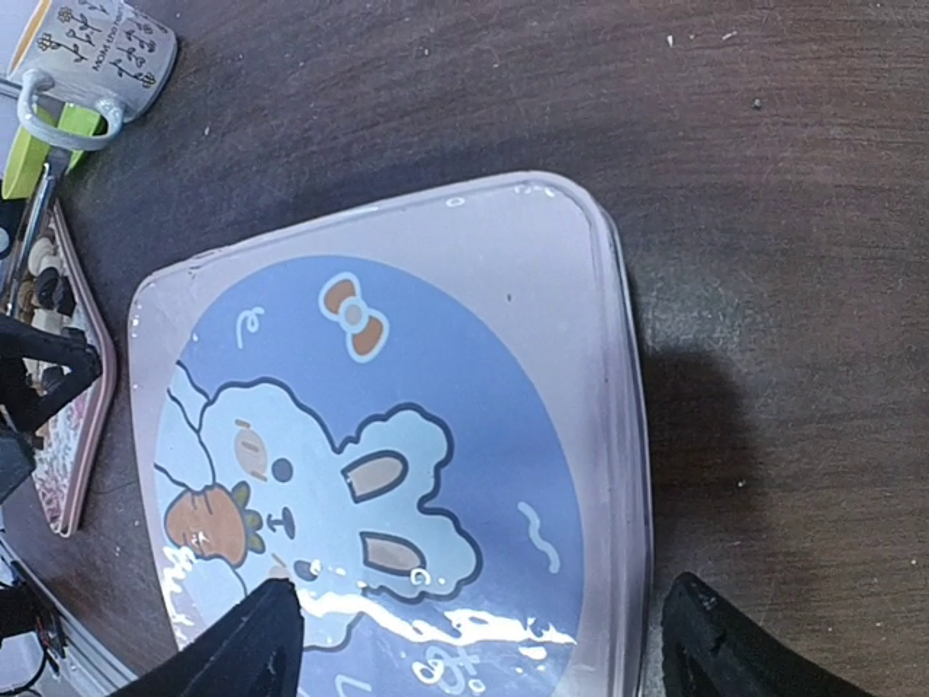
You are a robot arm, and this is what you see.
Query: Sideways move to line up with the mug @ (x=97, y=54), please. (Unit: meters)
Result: left: 0.263 m
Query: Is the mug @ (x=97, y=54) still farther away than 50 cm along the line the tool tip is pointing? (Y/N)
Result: N
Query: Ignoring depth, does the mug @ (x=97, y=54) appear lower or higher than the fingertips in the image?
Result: higher
